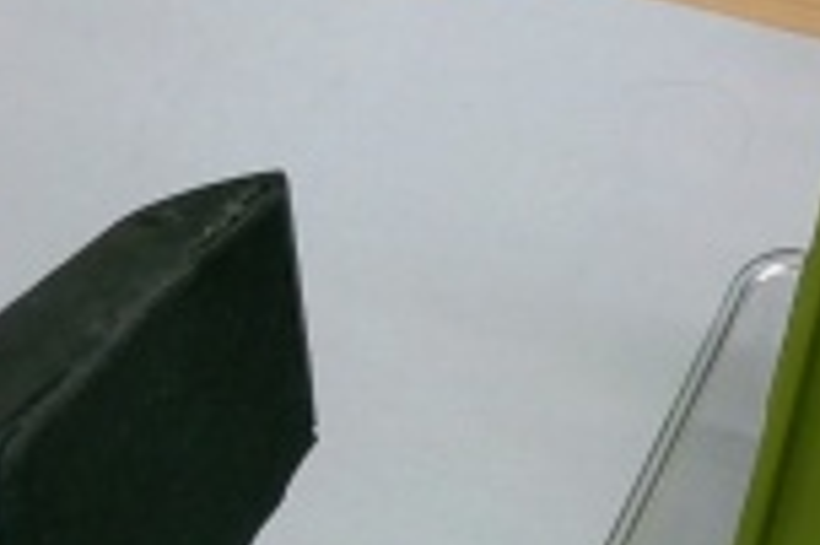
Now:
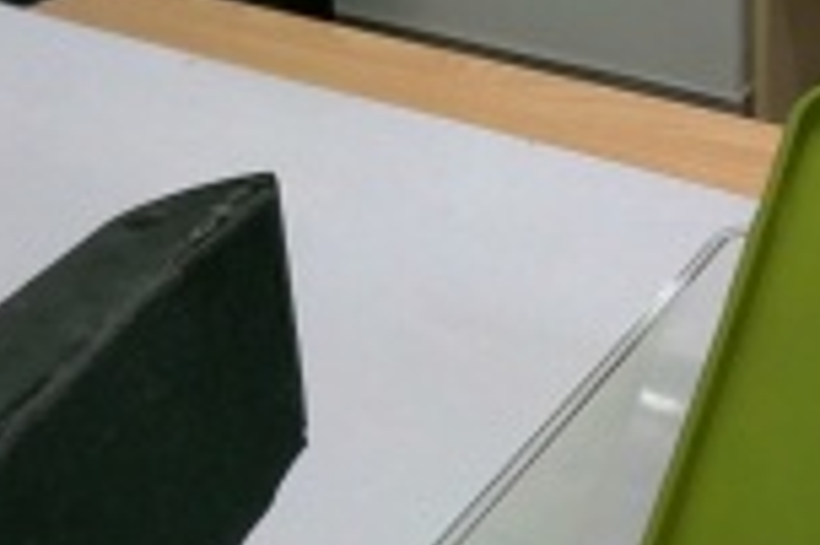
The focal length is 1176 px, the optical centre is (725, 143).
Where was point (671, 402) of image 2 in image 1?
[692, 525]
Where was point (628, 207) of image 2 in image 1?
[596, 57]
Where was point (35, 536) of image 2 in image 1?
on the gripper
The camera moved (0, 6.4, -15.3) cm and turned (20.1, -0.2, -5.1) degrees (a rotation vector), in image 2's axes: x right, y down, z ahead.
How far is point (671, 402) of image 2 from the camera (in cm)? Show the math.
Same point in image 1: (692, 525)
Lens distortion: small
Without the rotation = (692, 525) rotated by (-20.1, 0.2, 5.1) degrees = (628, 1058)
Parallax in y = 1058 - 402 = 656 px
Pixels from centre = 1058 - 143 = 915 px
Depth = (focal length * move down - pixels from centre * move ahead) / parallax = (1176 * 6.4 - 915 * (-15.3)) / 656 = (7526.4 - (-13999.5)) / 656 = 21525.9 / 656 = 32.8 cm
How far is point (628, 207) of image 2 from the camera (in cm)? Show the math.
Same point in image 1: (596, 57)
Lens distortion: small
Without the rotation = (596, 57) rotated by (-20.1, 0.2, 5.1) degrees = (585, 466)
Parallax in y = 466 - 207 = 259 px
Pixels from centre = 466 - 143 = 323 px
Depth = (focal length * move down - pixels from centre * move ahead) / parallax = (1176 * 6.4 - 323 * (-15.3)) / 259 = (7526.4 - (-4941.9)) / 259 = 12468.3 / 259 = 48.1 cm
